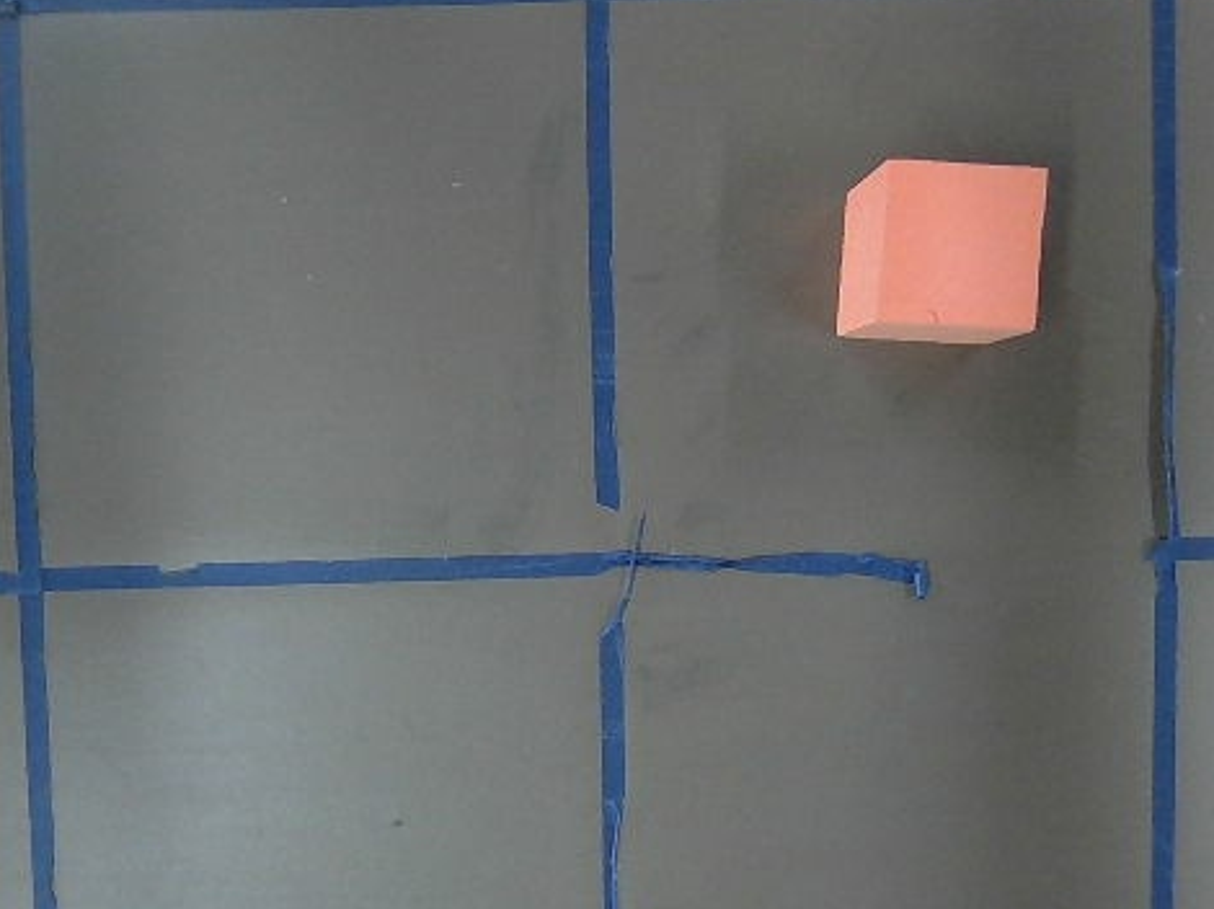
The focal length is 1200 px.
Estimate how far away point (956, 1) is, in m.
0.49
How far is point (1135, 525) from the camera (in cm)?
50.9
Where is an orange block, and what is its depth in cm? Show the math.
Location: (941, 259)
Edges: (844, 246), (1040, 257)
Size in the image = sqrt((1040 - 844)**2 + (257 - 246)**2) = 196 px
Physical size ~ 7.6 cm
Distance = focal length * physical size / size in the image = 1200 * 7.6 / 196 = 46.5 cm
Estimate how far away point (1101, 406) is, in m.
0.51
